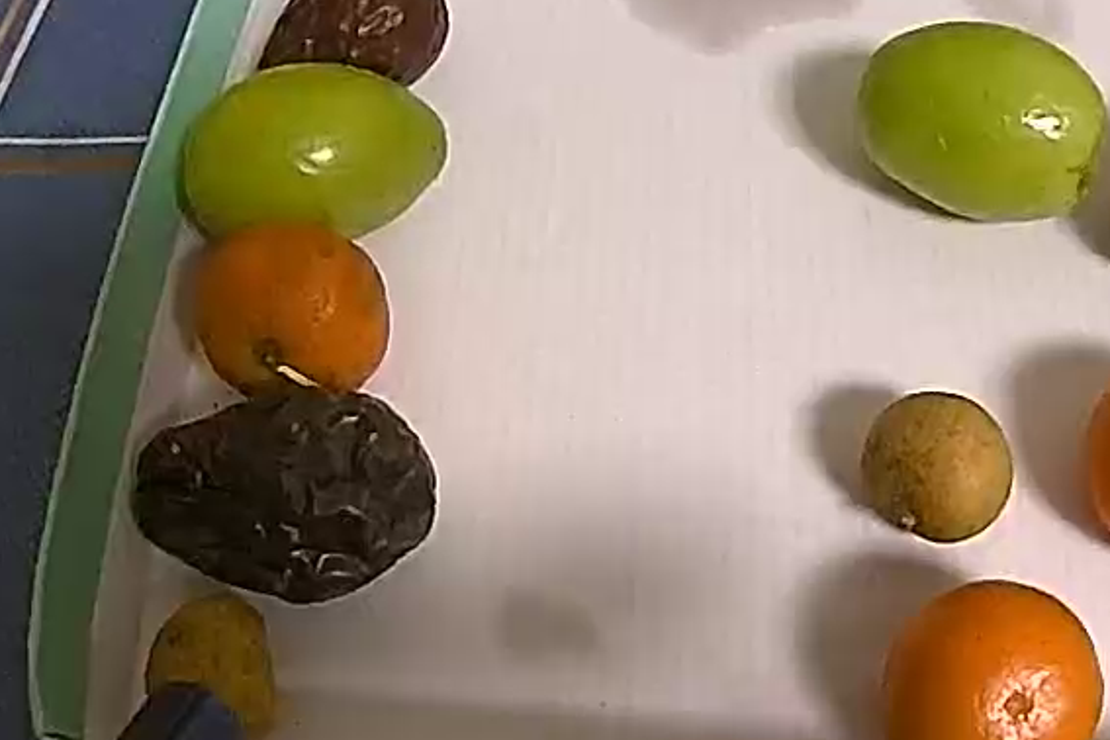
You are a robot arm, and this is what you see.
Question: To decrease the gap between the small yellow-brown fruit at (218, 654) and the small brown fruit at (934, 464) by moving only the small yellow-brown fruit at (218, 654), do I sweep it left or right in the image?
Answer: right

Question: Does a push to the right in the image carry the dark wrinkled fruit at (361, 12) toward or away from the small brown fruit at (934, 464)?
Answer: toward

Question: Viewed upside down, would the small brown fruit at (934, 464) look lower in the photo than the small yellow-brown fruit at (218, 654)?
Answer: yes

